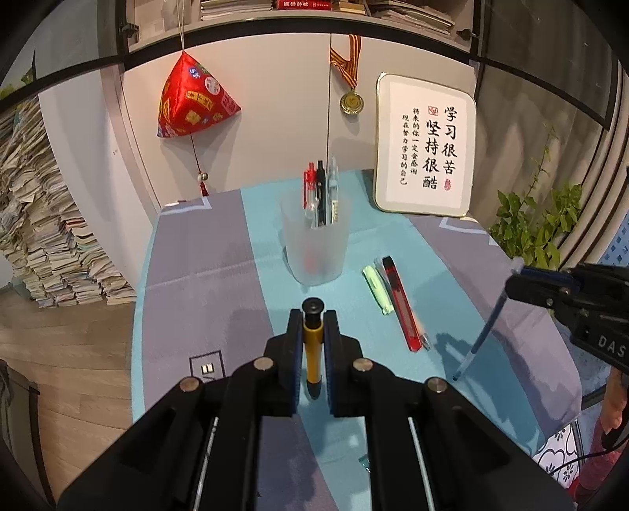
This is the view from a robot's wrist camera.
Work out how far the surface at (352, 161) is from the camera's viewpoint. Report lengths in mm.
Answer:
698 millimetres
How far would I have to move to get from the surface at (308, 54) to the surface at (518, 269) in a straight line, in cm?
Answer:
60.0 centimetres
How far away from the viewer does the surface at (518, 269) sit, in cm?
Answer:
13.2 centimetres
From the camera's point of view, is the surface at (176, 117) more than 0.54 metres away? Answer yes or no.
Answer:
no
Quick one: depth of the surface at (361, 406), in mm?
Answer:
68 millimetres
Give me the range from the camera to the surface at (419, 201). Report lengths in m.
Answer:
0.383 metres
